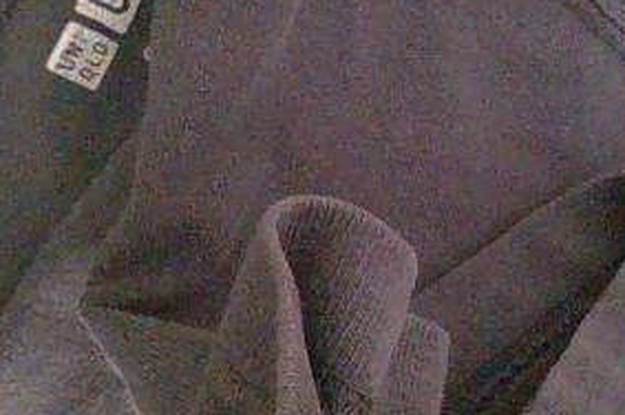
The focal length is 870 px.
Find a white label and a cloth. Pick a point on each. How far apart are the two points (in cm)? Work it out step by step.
White label: pixel (82, 54), depth ~ 15.9 cm
Cloth: pixel (559, 124), depth ~ 17.9 cm
Difference across the image ~ 9.4 cm
Depth difference = 17.9 - 15.9 = 2.0 cm
Distance = sqrt(difference across the image**2 + depth difference**2) = sqrt(9.4**2 + 2.0**2) = 9.6 cm
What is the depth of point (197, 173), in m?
0.15
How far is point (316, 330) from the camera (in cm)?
10.3
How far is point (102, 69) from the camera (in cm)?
16.1
